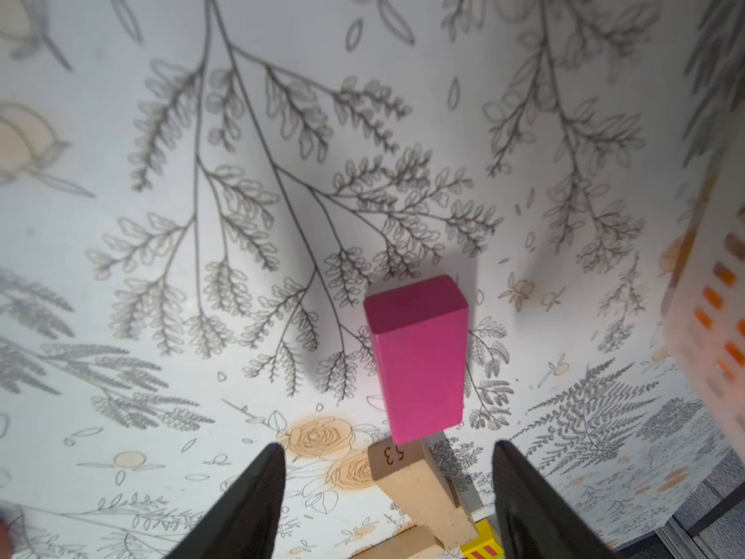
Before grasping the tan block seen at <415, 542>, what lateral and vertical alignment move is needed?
2.1 cm to the right, 16.0 cm down
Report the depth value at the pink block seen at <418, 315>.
8.7 cm
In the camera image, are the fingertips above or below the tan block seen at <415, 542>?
Above
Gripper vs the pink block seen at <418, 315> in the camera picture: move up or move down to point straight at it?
Up
